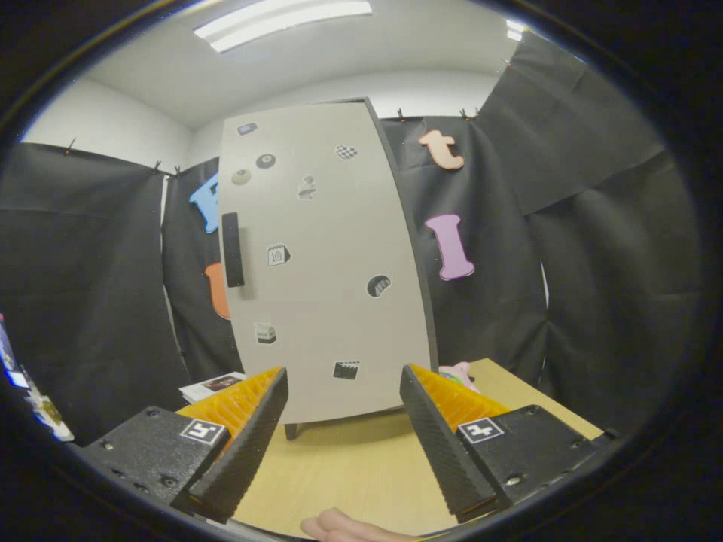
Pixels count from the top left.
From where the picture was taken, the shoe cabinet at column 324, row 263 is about 42.8 cm away.
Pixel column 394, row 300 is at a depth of 43.3 cm.
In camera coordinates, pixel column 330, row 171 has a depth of 44.6 cm.
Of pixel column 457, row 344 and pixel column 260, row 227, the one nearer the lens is pixel column 260, row 227.
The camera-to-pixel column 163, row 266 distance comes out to 90.7 cm.
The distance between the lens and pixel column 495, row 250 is 99.6 cm.
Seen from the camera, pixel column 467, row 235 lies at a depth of 102.3 cm.
